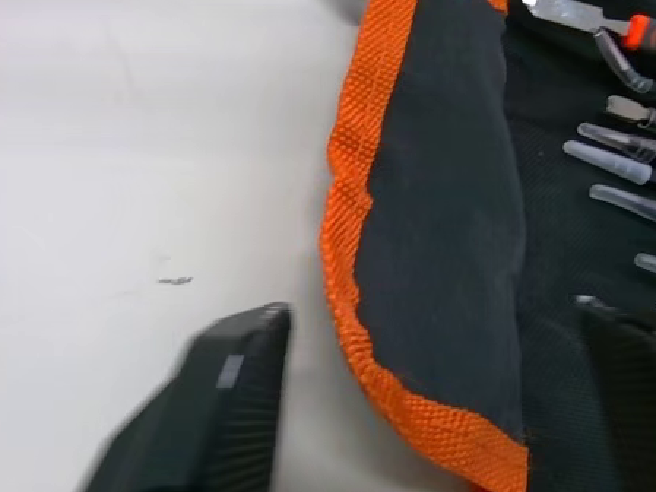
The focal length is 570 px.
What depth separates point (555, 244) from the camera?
0.148 metres

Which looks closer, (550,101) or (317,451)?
(317,451)

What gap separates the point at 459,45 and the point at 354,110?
0.036m

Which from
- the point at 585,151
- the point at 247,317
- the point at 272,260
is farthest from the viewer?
the point at 585,151

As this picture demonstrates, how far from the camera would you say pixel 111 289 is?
121mm

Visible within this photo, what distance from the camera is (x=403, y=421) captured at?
0.102 m

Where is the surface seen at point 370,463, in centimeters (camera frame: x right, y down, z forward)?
(0.8, 4.1, 10.7)

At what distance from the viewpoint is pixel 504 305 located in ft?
0.429

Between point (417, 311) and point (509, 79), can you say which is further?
point (509, 79)

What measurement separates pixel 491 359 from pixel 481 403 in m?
0.011

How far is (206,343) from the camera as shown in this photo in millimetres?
80

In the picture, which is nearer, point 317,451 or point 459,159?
point 317,451

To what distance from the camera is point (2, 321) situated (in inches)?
4.47

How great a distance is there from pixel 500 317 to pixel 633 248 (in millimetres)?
51

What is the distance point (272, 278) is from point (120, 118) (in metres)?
0.054

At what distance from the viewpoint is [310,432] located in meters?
0.107

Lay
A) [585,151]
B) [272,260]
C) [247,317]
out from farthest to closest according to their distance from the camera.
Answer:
[585,151] → [272,260] → [247,317]

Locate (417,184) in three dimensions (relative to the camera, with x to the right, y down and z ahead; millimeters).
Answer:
(21, -14, 132)

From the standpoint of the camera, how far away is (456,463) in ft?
0.335

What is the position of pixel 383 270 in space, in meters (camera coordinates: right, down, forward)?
(0.012, 0.005, 0.120)

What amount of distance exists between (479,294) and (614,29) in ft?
0.341

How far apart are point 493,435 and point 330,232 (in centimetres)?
5.2

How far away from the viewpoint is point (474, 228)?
130mm
